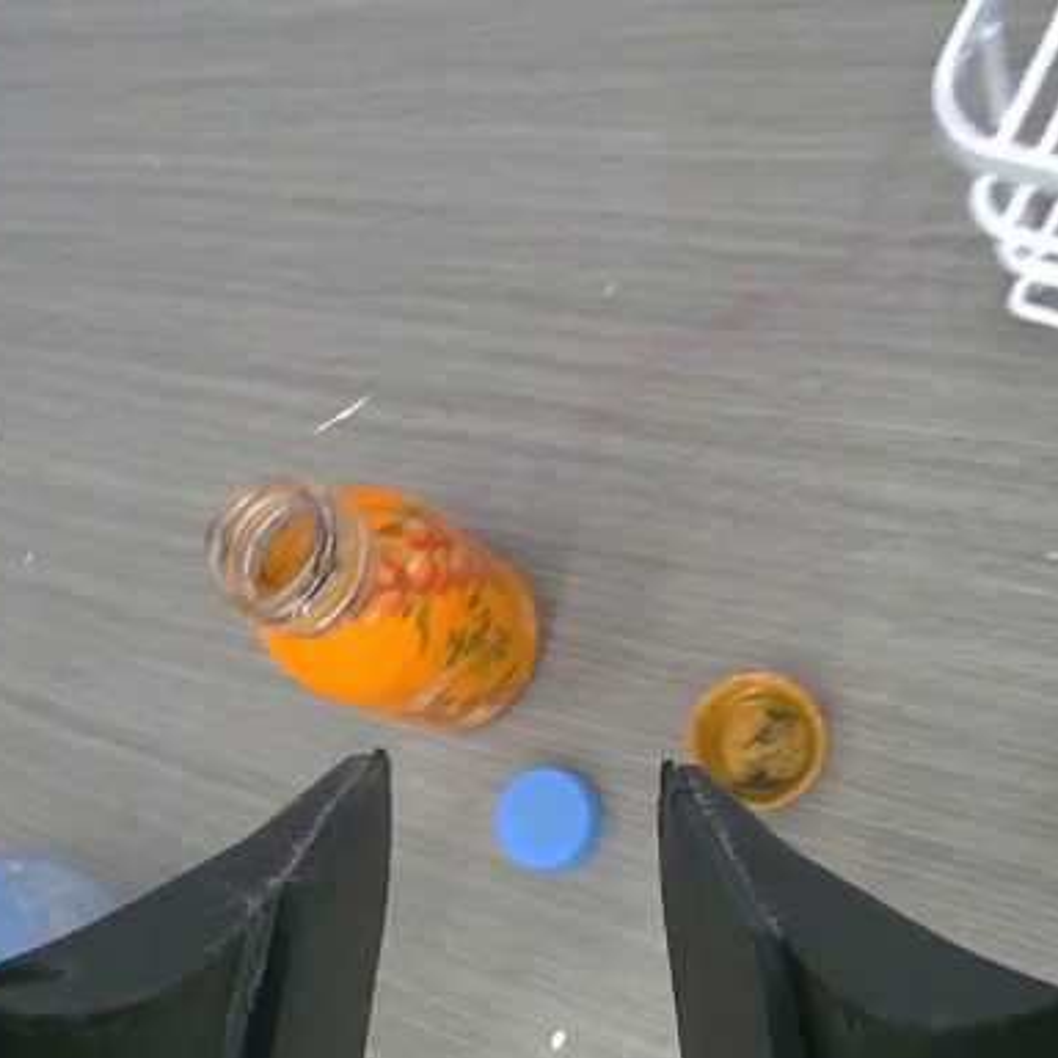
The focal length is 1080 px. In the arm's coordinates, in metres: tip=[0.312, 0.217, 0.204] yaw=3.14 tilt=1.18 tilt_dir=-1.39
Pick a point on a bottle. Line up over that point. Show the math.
Bottle: pixel (398, 618)
Where the gripper would land: (780, 878)
Offset right in the picture ≈ -0.082 m
Offset up in the picture ≈ 0.064 m
Picture right, in the arm's axes = (cos(yaw), sin(yaw)) = (cos(3.14), sin(3.14)) = (-1.000, 0.002)
Picture up, in the arm's axes = (-sin(yaw), cos(yaw)) = (-0.002, -1.000)
Move = offset right · picture right + offset up · picture up = -0.082 · (-1.000, 0.002) + 0.064 · (-0.002, -1.000) = (0.082, -0.064) m
Target = tip + move = (0.312, 0.217) + (0.082, -0.064) = (0.394, 0.153) m
Distance to move = √(0.082² + (-0.064)²) = 0.104 m
Lined up before moving (within 0.02 m)? 0.104 ≥ 0.02, so no
